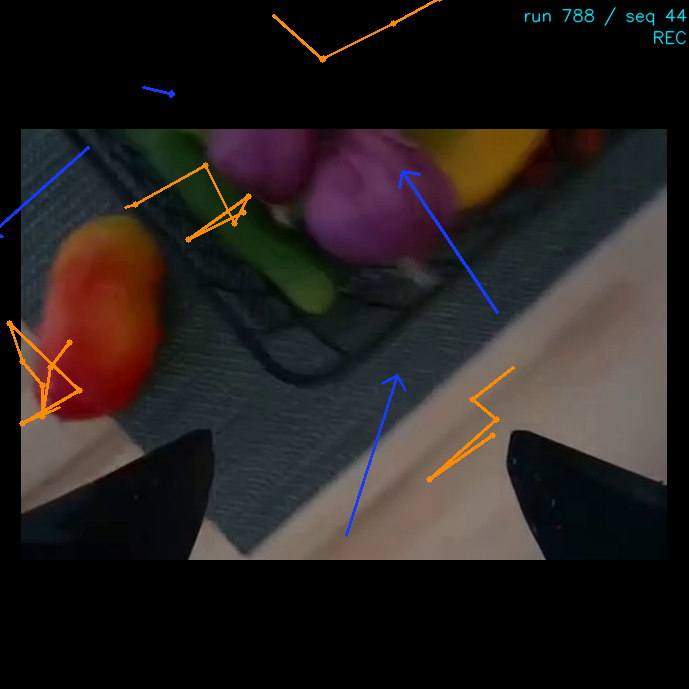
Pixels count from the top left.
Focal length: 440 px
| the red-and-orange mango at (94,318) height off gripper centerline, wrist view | Up 0.5 centimetres |
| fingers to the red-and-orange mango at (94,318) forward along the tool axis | 13.5 centimetres |
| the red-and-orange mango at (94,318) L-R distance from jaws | Left 13.6 centimetres |
